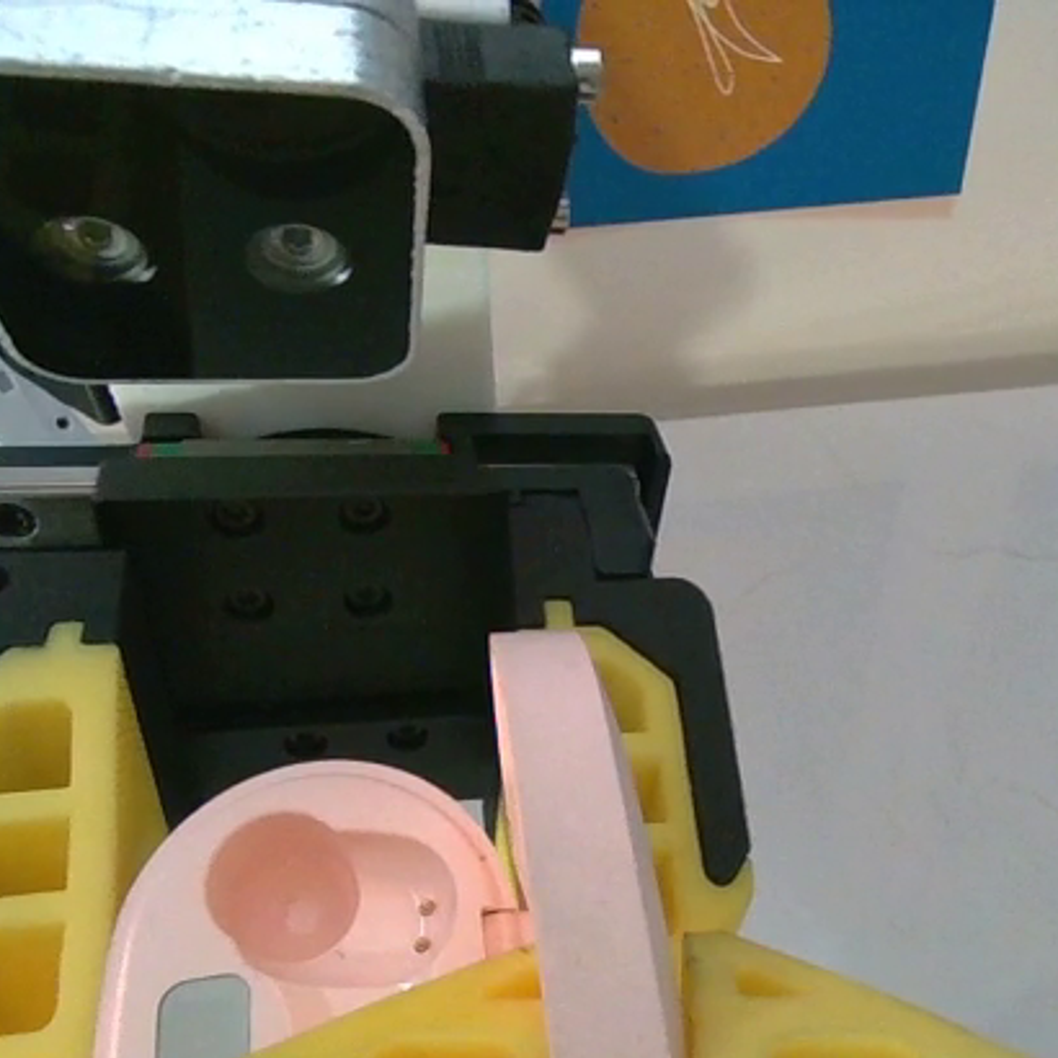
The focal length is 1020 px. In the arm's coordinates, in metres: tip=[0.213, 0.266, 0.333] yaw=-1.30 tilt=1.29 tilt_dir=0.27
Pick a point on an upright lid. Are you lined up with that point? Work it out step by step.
Upright lid: at (581, 878)
Going straight down, the gripper lands at: (641, 982)
Gap right in the picture ≈ -0.004 m
Gap up in the picture ≈ -0.006 m (measured in the arm's xy plane; from this camera angle, the point appears above the landing spot)
Picture right, in the arm's axes = (cos(yaw), sin(yaw)) = (cos(-1.30), sin(-1.30)) = (0.267, -0.964)
Picture up, in the arm's axes = (-sin(yaw), cos(yaw)) = (0.964, 0.267)
Move = gap right * picture right + gap up * picture up = -0.004 * (0.267, -0.964) + (-0.006) * (0.964, 0.267) = (-0.007, 0.002) m
Target = tip + move = (0.213, 0.266) + (-0.007, 0.002) = (0.206, 0.268) m
Distance to move = sqrt((-0.007)^2 + 0.002^2) = 0.007 m
Lined up (within 0.02 m)? 0.007 < 0.02, so yes
